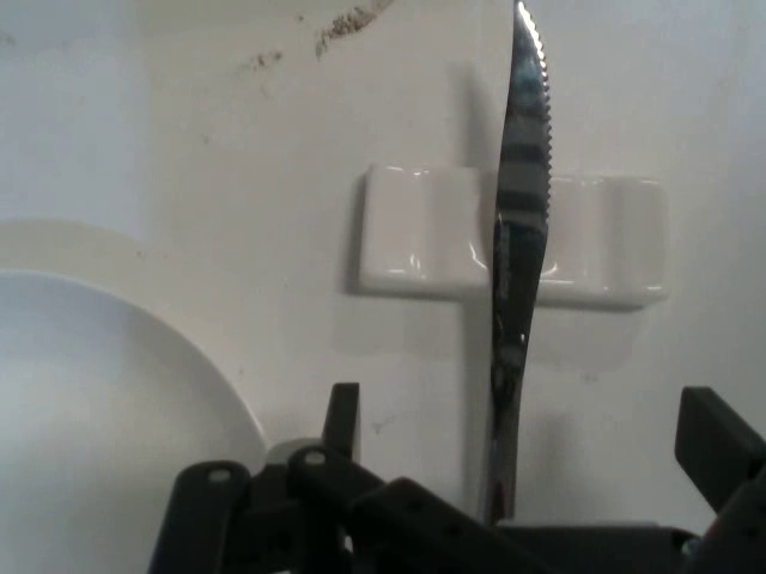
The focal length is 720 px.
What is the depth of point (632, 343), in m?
0.257
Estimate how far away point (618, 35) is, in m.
0.268
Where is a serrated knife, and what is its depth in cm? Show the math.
Position in the image: (517, 264)
Endpoints: (493, 259), (542, 262)
Size in the image = √((542 - 493)² + (262 - 259)²) = 49 px
True size ≈ 1.6 cm
Distance = focal length × true size / size in the image = 720 × 1.6 / 49 = 23.5 cm
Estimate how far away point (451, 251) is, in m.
0.248
